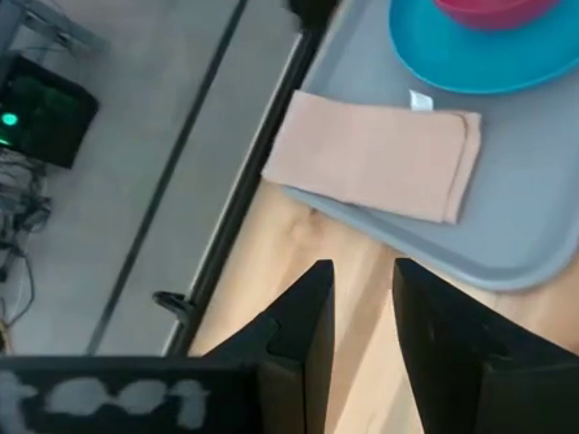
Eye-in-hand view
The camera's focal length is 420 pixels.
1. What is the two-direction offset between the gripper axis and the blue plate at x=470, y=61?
Go 139mm right and 45mm up.
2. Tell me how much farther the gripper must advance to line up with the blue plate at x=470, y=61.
380mm in the pointing direction.
